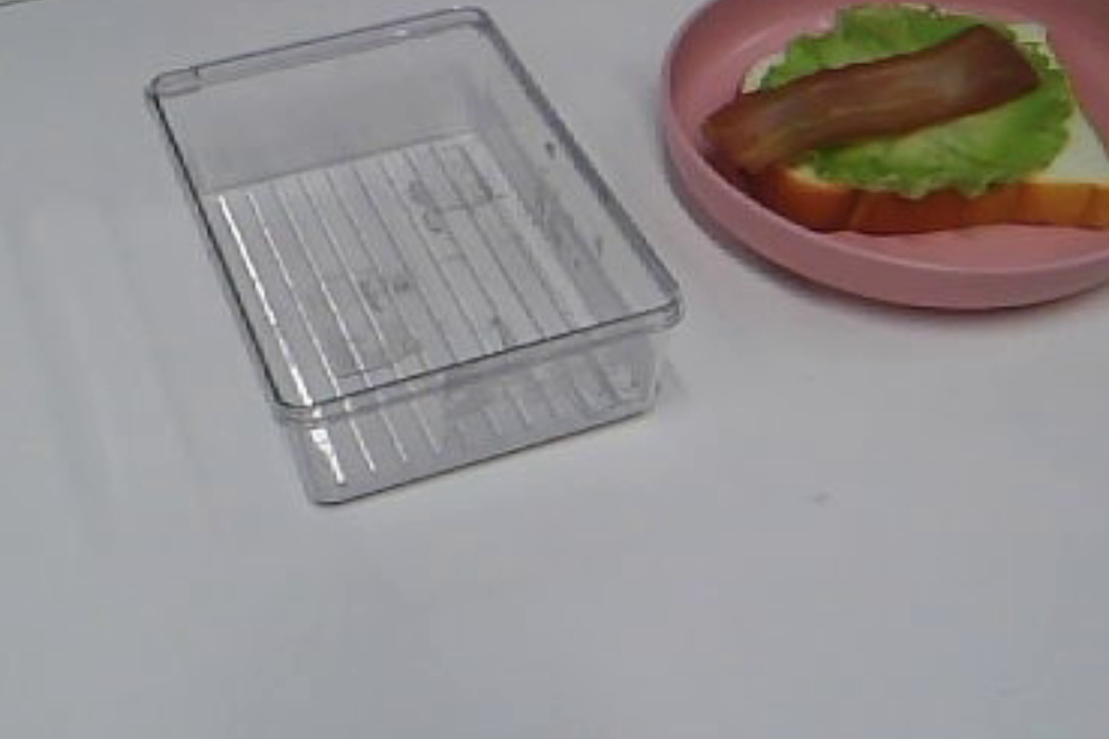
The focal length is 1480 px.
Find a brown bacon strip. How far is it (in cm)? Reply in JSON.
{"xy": [969, 70], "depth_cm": 56.6}
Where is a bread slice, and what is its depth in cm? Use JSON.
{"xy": [1077, 190], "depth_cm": 54.1}
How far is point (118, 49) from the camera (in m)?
0.65
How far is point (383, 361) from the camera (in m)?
0.52
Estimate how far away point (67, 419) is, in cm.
49.9
